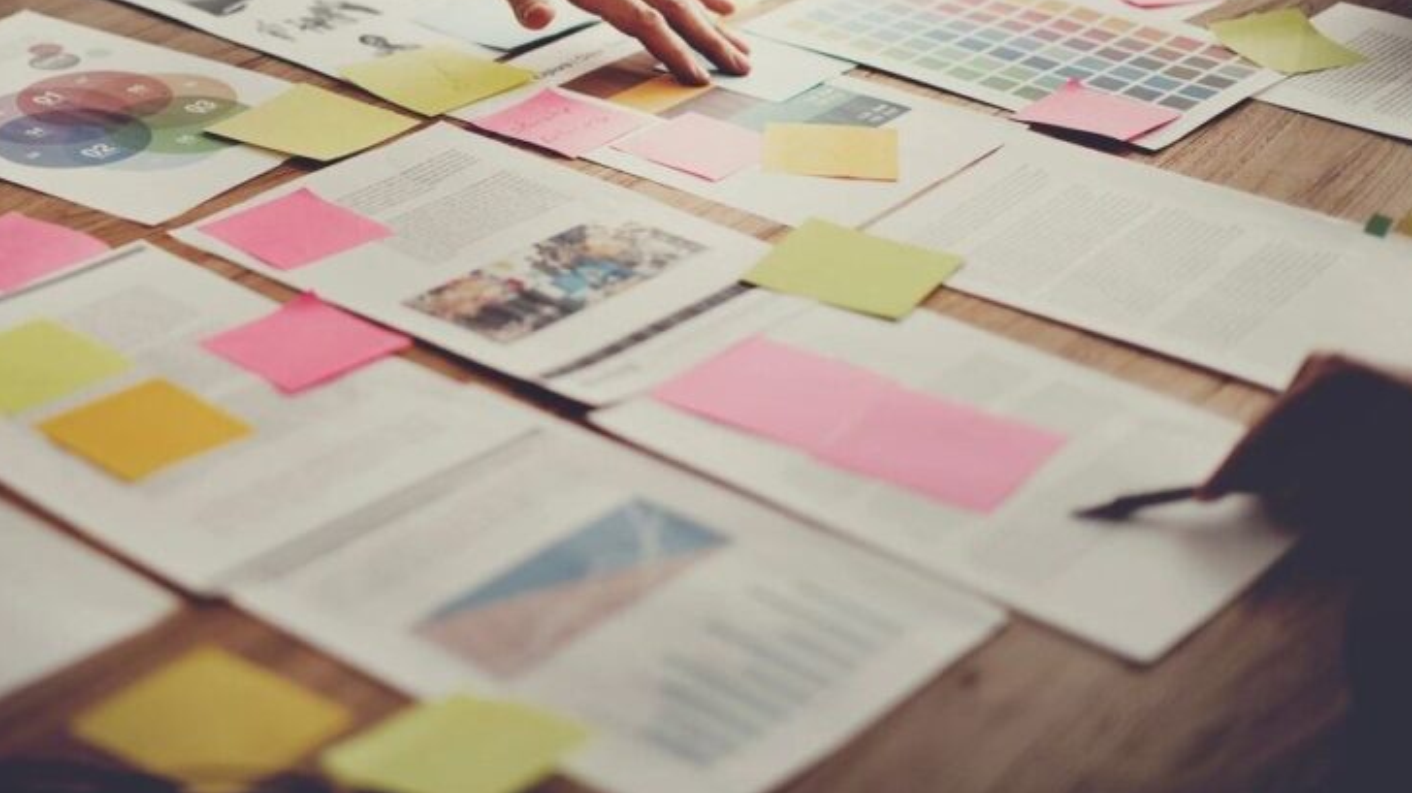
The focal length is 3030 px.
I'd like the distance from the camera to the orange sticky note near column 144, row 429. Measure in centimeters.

118.2 cm

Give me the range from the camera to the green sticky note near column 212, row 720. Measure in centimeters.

103.5 cm

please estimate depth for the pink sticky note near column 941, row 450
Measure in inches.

46.3 in

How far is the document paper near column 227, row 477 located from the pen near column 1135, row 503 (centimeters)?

34.2 cm

